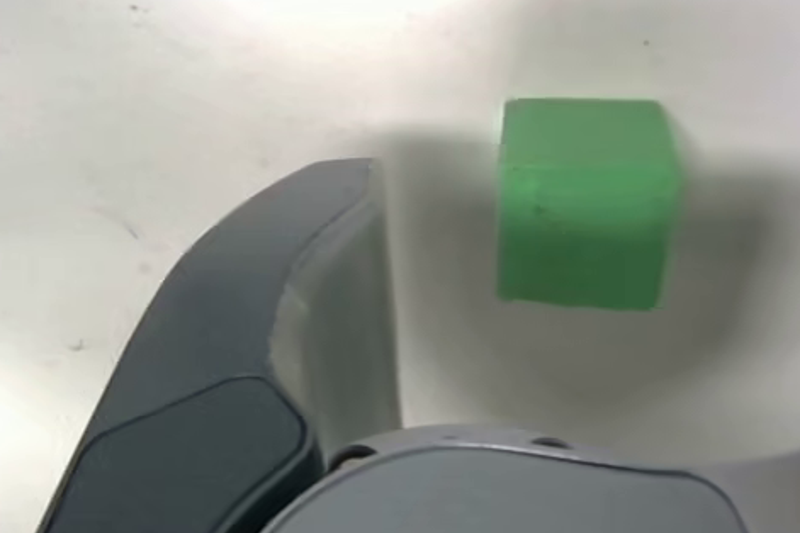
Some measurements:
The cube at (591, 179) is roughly 39 mm across.
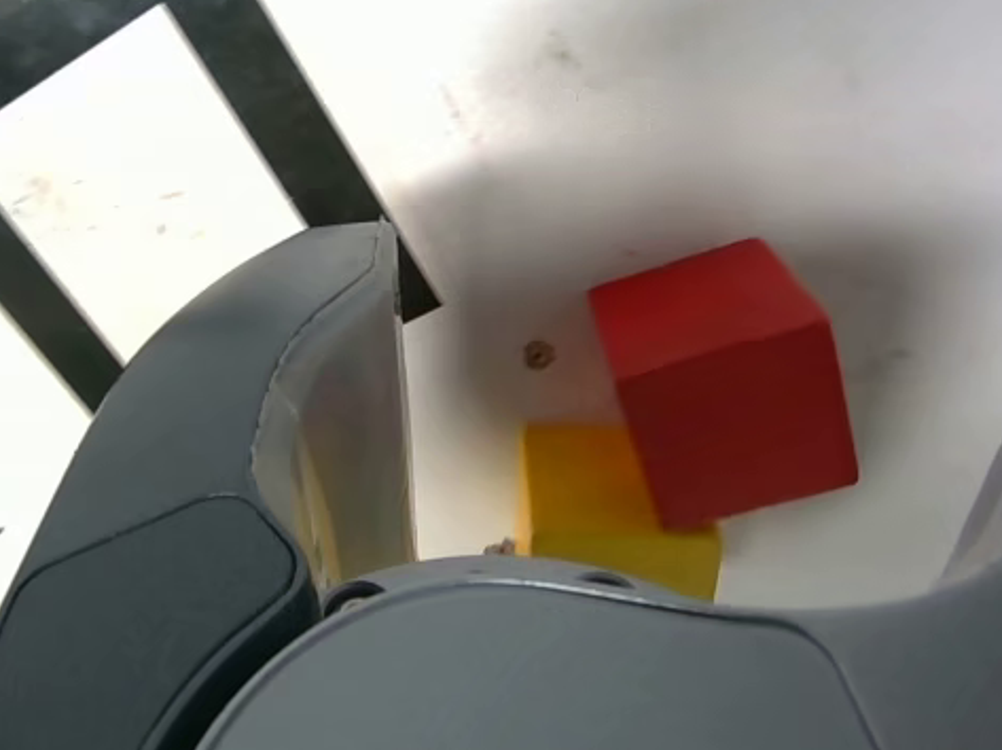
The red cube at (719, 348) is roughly 39 mm across.
